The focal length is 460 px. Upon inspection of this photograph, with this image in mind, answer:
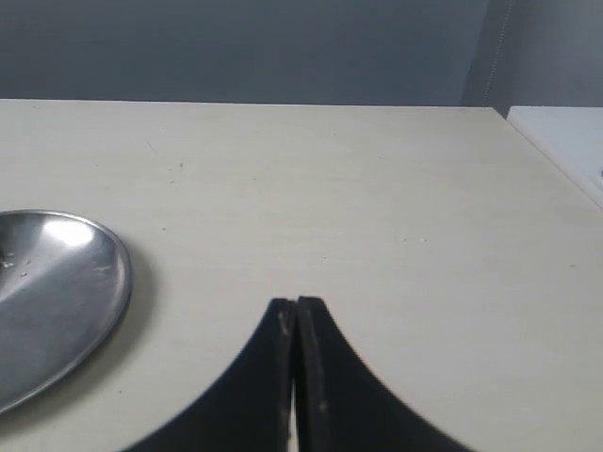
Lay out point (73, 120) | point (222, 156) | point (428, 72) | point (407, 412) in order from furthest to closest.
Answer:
point (428, 72)
point (73, 120)
point (222, 156)
point (407, 412)

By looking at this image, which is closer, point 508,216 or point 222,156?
point 508,216

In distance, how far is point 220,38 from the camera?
2.726 feet

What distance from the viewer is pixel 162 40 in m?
0.818

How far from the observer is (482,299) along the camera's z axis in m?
0.371

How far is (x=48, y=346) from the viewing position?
1.007 feet

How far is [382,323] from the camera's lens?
1.132 feet

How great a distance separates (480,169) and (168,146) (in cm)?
36.7

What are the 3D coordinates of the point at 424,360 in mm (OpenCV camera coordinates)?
(85, 105, 320)

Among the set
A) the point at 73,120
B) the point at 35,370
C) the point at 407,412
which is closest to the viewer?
the point at 407,412

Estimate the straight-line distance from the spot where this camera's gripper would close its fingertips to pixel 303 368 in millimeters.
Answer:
32

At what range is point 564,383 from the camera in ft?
1.024

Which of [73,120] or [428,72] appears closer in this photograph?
[73,120]

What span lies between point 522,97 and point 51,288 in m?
0.976

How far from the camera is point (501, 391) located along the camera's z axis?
30.5cm

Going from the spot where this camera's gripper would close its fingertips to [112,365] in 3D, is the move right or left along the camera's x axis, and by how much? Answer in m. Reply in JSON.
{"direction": "left", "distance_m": 0.121}

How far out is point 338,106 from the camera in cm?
67.5

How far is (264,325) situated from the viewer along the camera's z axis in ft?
0.324

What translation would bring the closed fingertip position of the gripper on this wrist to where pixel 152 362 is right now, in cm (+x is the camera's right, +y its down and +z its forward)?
(-9.6, 7.0, 18.6)

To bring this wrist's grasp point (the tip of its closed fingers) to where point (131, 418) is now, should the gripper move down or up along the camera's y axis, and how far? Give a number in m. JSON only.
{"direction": "down", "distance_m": 0.092}

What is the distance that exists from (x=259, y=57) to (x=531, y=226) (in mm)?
585

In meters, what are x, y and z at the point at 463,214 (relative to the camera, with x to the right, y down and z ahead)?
(0.163, 0.007, 0.468)

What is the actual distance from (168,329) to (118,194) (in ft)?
0.610

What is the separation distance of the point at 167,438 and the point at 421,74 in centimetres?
95.9

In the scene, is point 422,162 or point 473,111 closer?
point 422,162

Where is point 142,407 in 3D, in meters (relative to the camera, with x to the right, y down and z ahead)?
(-0.094, 0.120, 0.281)

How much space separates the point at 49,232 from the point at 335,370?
1.233 feet
